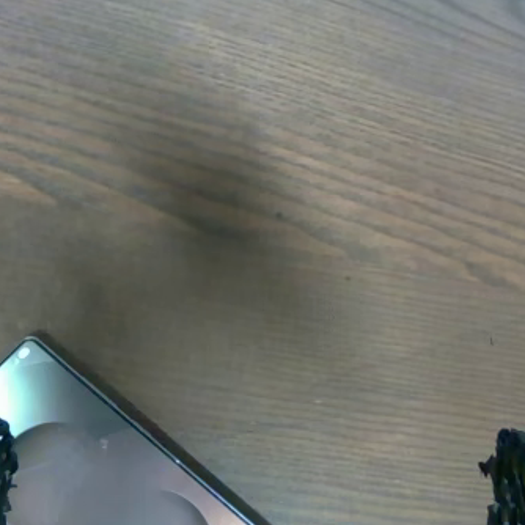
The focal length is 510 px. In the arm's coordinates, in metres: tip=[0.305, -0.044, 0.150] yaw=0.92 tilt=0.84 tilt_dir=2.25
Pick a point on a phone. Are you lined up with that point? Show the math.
Phone: pixel (113, 495)
Going straight down, the gripper lands at: (174, 460)
Gap right in the picture ≈ -0.025 m
Gap up in the picture ≈ -0.015 m
Picture right, in the arm's axes = (cos(yaw), sin(yaw)) = (cos(0.92), sin(0.92)) = (0.606, 0.796)
Picture up, in the arm's axes = (-sin(yaw), cos(yaw)) = (-0.796, 0.606)
Move = gap right × picture right + gap up × picture up = -0.025 × (0.606, 0.796) + (-0.015) × (-0.796, 0.606) = (-0.003, -0.029) m
Goal = tip + move = (0.305, -0.044) + (-0.003, -0.029) = (0.302, -0.073) m
Distance to move = √((-0.003)² + (-0.029)²) = 0.029 m
Lined up (within 0.02 m)? 0.029 ≥ 0.02, so no
